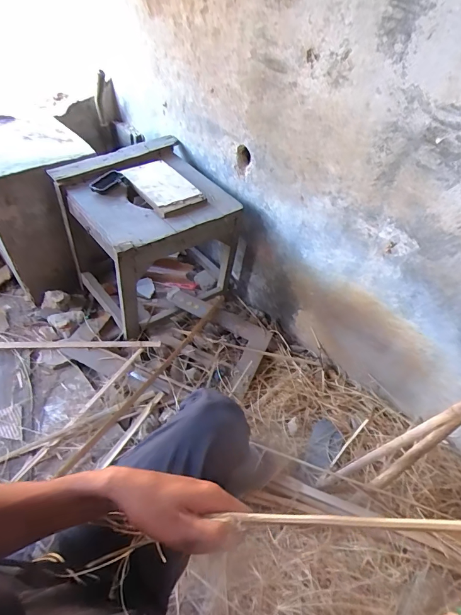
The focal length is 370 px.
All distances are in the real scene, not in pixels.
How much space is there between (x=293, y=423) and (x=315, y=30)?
100.1cm

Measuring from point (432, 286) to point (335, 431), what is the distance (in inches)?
18.39

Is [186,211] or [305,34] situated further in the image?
[186,211]

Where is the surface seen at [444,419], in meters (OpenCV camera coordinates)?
(0.437, 0.229, 0.748)

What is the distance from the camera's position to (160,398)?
1.116 metres

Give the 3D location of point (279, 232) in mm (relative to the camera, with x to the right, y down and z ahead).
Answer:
(151, -231, 1136)

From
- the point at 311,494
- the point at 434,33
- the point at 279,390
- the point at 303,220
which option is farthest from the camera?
the point at 279,390

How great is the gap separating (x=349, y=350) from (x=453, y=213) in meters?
0.544

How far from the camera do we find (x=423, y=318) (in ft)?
2.999

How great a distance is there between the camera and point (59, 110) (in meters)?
1.466

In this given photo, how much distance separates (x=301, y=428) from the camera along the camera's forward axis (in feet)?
3.613

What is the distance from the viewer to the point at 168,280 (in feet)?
4.897

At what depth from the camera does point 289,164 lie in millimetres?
1006

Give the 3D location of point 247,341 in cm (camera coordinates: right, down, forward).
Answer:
(5.9, 11.8, 125.7)

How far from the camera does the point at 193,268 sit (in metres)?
1.487

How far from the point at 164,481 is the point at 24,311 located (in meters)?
1.143

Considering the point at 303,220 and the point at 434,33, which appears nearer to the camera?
the point at 434,33

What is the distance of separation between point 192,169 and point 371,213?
62.3 cm

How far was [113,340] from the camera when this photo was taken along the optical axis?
1224 millimetres

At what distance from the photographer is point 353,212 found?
919 millimetres

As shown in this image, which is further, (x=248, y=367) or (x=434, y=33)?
(x=248, y=367)

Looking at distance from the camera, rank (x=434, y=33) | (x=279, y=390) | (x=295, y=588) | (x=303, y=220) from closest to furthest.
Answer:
(x=434, y=33) < (x=295, y=588) < (x=303, y=220) < (x=279, y=390)

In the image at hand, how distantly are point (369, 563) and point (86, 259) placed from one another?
1286 mm
